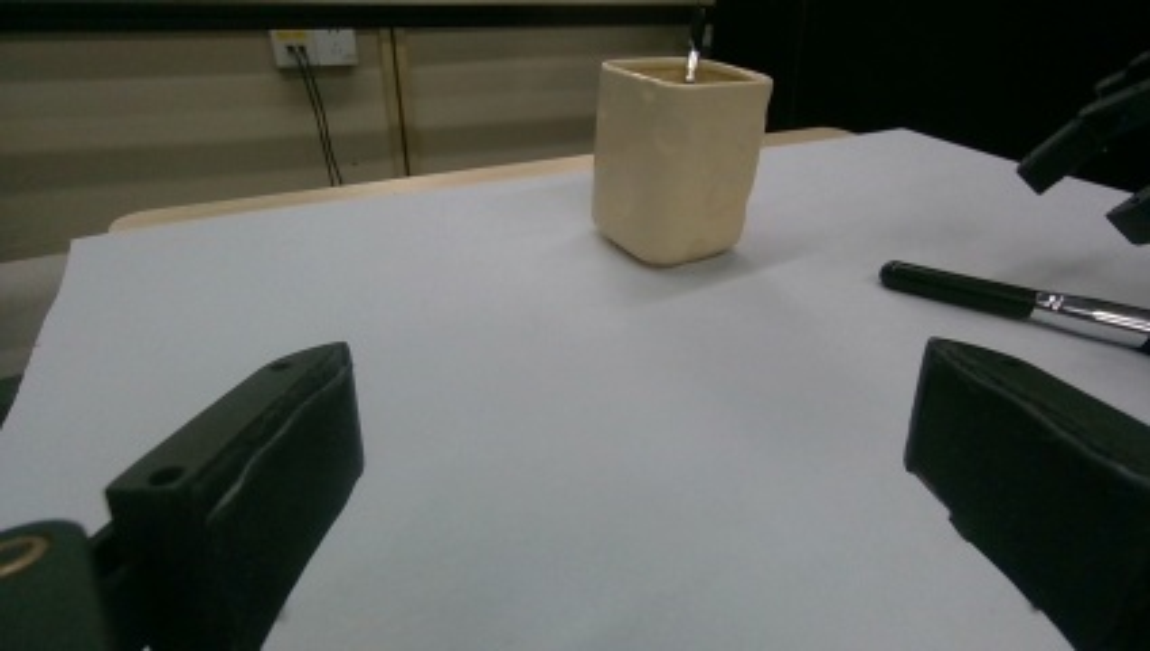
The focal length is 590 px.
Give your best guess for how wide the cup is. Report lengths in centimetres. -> 9.6
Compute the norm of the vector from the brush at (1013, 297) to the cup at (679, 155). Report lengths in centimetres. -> 20.3
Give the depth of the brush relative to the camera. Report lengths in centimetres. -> 32.6
